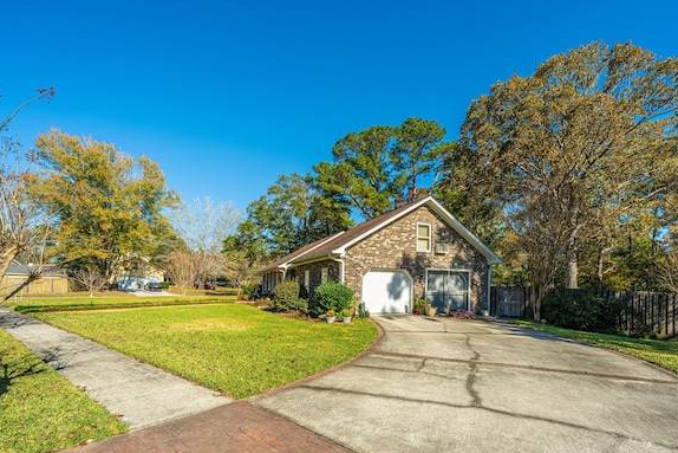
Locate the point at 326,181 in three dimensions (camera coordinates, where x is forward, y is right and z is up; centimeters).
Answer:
(3219, -114, 402)

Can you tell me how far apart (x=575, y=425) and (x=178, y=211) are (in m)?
41.7

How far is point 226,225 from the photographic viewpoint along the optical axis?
4070cm

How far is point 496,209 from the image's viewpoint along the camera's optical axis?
900 inches

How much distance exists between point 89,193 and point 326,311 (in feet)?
101

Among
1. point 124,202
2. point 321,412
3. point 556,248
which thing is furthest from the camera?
point 124,202

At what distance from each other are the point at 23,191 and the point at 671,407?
11.0 metres

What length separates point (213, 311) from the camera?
739 inches

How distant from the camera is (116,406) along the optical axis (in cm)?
487

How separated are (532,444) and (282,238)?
34120 mm

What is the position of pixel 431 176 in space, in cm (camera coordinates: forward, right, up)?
(3311, 853, 454)

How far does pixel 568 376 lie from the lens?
6.83 m

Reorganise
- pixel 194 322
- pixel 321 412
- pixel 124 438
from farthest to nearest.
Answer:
pixel 194 322
pixel 321 412
pixel 124 438

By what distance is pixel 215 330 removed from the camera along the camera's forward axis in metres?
11.9

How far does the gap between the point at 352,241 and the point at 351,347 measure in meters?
7.34

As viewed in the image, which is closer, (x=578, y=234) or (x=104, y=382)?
(x=104, y=382)

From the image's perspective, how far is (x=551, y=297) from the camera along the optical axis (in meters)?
16.6

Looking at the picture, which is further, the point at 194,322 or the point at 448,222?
the point at 448,222

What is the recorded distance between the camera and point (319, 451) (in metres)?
3.72

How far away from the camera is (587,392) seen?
5905mm

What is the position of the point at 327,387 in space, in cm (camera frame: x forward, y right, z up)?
(584, -19, -267)

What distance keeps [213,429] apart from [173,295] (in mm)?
34688

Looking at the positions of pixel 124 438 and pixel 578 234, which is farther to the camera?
pixel 578 234
